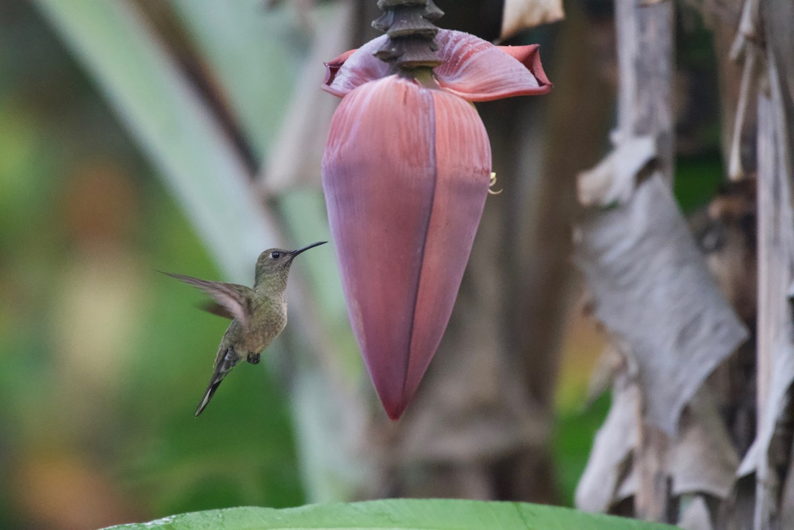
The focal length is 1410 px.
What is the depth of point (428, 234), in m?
0.67
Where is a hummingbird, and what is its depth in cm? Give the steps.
Position in the image: (247, 312)
Opposite edges: (196, 415), (280, 249)
Size in the image = √((280 − 196)² + (415 − 249)²) = 186 px
Physical size ≈ 10.9 cm
Distance = focal length × physical size ÷ size in the image = 1410 × 10.9 ÷ 186 = 82.6 cm
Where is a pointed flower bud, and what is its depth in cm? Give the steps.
Position in the image: (411, 191)
Opposite edges: (386, 411), (443, 29)
Size in the image = √((443 − 386)² + (411 − 29)²) = 386 px
Physical size ≈ 18.4 cm
Distance = focal length × physical size ÷ size in the image = 1410 × 18.4 ÷ 386 = 67.2 cm
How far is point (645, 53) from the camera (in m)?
1.19
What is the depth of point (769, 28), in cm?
97.9
